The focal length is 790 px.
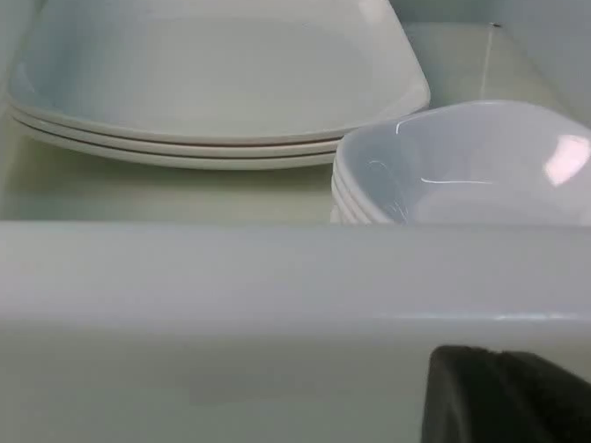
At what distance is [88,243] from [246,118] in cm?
32.8

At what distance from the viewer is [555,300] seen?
0.442 feet

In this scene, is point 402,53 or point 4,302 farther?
point 402,53

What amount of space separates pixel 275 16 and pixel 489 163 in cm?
24.4

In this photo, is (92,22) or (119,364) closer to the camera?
(119,364)

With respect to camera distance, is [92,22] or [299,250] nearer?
[299,250]

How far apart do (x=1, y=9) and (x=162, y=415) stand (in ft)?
1.111

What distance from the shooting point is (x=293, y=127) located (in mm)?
458

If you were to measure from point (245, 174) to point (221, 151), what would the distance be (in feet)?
0.106

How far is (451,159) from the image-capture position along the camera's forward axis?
1.222 feet

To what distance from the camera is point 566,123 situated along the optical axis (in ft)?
1.224

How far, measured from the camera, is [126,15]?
0.548m

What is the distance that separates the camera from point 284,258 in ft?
0.463

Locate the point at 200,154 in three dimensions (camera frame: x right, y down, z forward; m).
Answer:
(-0.048, -0.034, 0.398)

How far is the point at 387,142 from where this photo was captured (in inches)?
14.15

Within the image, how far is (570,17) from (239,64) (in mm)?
211

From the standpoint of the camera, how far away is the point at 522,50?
1.941ft

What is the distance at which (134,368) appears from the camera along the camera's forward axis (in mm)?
133

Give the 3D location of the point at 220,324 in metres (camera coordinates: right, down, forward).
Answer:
(-0.012, 0.017, 0.129)

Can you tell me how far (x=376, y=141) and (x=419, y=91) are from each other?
10.4cm

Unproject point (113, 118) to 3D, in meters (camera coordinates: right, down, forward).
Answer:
(-0.105, -0.060, 0.451)
